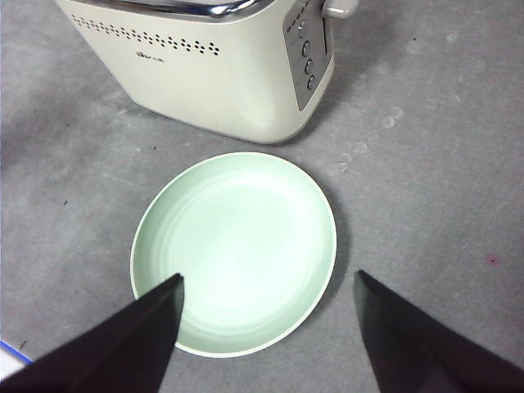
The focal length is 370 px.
Operator: Aligning with the toaster at (241,69). Lateral correction? Vertical correction? (in cm)
Robot: That's 2.3 centimeters to the left and 5.9 centimeters up.
Operator: What's the along-axis gap between the gripper tips and the toaster at (241,69)? (in cm)
Robot: 21.8 centimeters in the pointing direction.
Operator: Tell me the sideways offset of the plate at (242,223) relative to the end effector. (in cm)
Robot: About 2.7 centimeters to the left.
Operator: Does the TCP fall short of the plate at (242,223) after 20 centimeters along its heading? Yes or no?
Robot: Yes.
